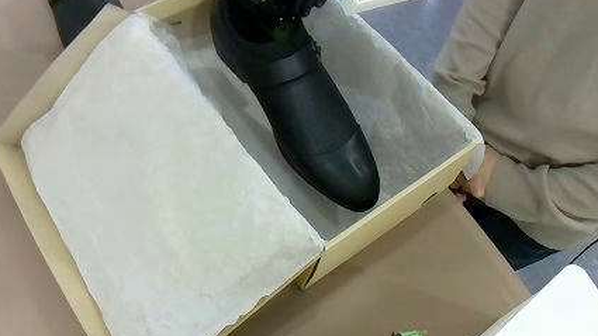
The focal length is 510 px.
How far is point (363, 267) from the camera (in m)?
0.534
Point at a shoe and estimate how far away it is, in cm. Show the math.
Position in the image: (321, 141)
Edges: (266, 116), (328, 76)
Apparent size = √((328 − 266)² + (116 − 76)²) = 74 px
Real size ≈ 7.4 cm
Distance = focal length × real size ÷ apparent size = 510 × 7.4 ÷ 74 = 51.0 cm
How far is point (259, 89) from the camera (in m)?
0.482
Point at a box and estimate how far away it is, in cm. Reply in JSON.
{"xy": [421, 180], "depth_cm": 44.0}
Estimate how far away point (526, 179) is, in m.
0.613
